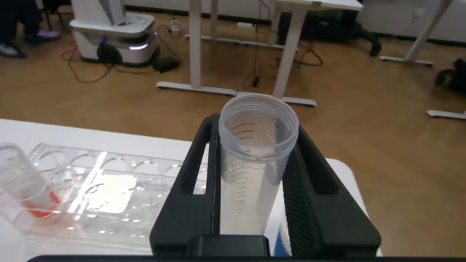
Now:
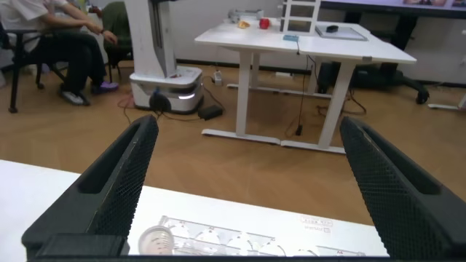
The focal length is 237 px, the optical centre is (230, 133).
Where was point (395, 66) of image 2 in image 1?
[353, 17]
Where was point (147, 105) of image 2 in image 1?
[95, 56]
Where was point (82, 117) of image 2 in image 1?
[19, 71]
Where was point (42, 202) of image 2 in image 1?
out of view
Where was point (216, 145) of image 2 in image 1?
[171, 97]
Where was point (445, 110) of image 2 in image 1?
[394, 62]
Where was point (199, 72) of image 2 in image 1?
[152, 20]
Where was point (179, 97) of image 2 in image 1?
[130, 48]
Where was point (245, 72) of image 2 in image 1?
[196, 20]
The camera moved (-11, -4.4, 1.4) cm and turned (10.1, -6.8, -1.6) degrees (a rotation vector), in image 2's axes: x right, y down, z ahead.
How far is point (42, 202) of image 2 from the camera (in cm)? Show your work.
Match in image 1: out of view, so can't triangulate
Estimated depth ≈ 38.9 cm
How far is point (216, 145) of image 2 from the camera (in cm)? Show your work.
Match in image 1: (171, 97)
Lens distortion: small
With the camera's turn undone = (171, 97) rotated by (-10.1, 6.8, 1.6) degrees = (201, 138)
Shift in x = 201 − 216 = -15 px
Pixels from centre = 201 − 230 = -29 px
Depth = (focal length × move right − pixels from centre × move ahead) / shift = (237 × (-11) − (-29) × 1.4) / (-15) = (-2607 − (-40.6)) / (-15) = -2566.4 / (-15) = 171.1 cm
